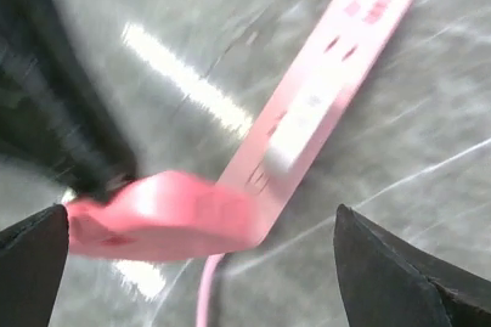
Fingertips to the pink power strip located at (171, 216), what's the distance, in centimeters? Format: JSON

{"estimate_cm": 0.9}

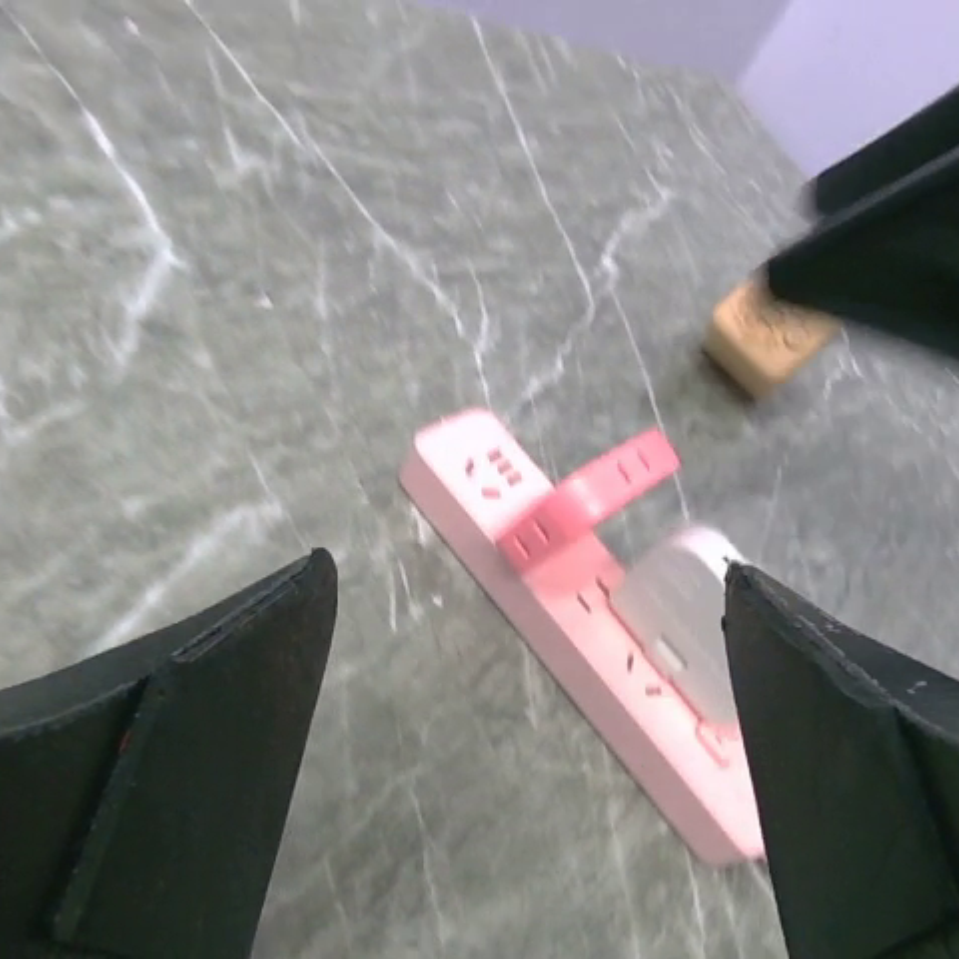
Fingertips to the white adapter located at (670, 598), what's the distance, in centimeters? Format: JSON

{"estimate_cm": 16.7}

